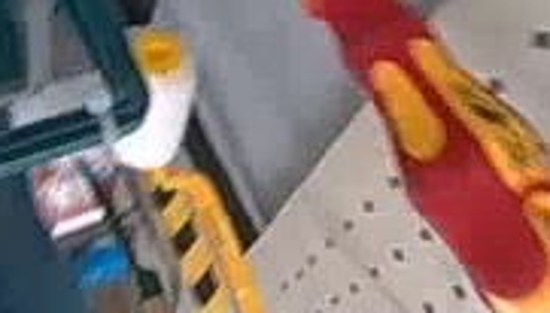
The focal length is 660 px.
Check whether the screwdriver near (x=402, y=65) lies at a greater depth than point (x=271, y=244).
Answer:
No
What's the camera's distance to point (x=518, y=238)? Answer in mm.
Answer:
Around 140 mm
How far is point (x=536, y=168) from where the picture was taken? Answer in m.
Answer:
Around 0.144 m
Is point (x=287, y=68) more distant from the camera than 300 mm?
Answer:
Yes
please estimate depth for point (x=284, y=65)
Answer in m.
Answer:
Around 0.445 m
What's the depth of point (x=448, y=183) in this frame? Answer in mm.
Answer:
Around 146 mm
